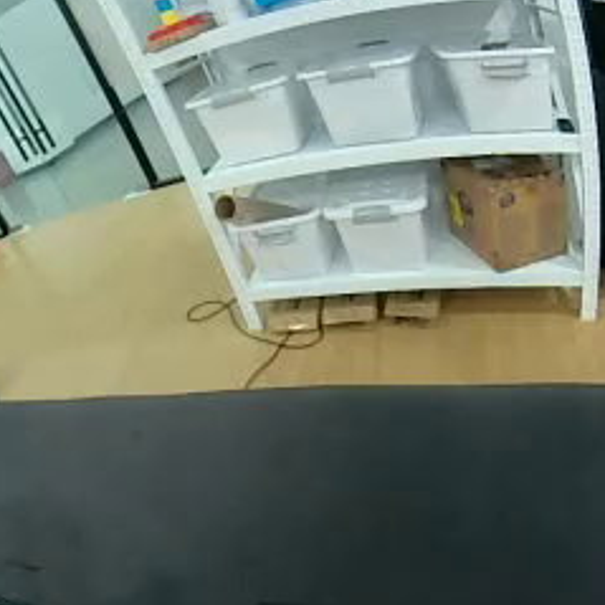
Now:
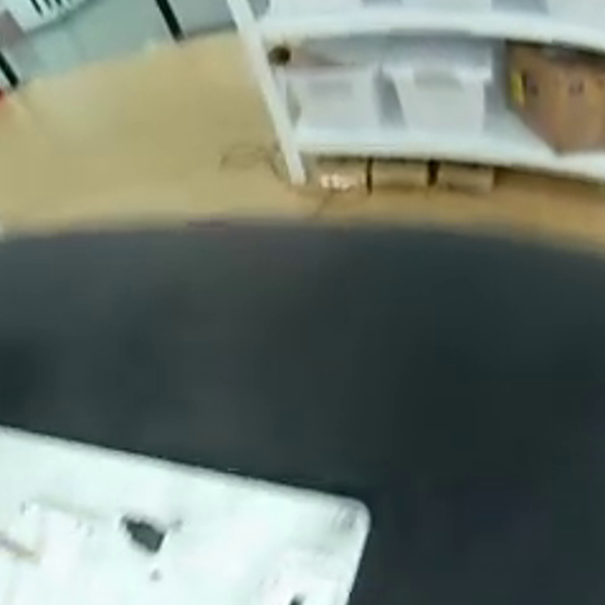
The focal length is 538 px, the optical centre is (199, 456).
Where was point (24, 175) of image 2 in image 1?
[9, 327]
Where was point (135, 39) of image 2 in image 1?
[115, 187]
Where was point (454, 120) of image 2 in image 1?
[395, 253]
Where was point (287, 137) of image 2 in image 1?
[241, 290]
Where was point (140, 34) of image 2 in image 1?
[120, 182]
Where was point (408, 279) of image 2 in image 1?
[217, 448]
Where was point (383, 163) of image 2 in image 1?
[333, 302]
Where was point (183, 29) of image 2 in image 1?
[159, 177]
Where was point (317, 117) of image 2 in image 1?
[267, 268]
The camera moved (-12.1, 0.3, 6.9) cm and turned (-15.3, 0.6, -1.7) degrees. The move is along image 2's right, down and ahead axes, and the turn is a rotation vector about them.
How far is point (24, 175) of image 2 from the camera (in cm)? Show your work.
In image 1: (9, 327)
Lens distortion: too large to triangulate
Depth by eye ≈ 218.0 cm
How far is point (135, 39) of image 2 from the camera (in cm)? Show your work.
In image 1: (115, 187)
Lens distortion: too large to triangulate
Depth by eye ≈ 249.4 cm
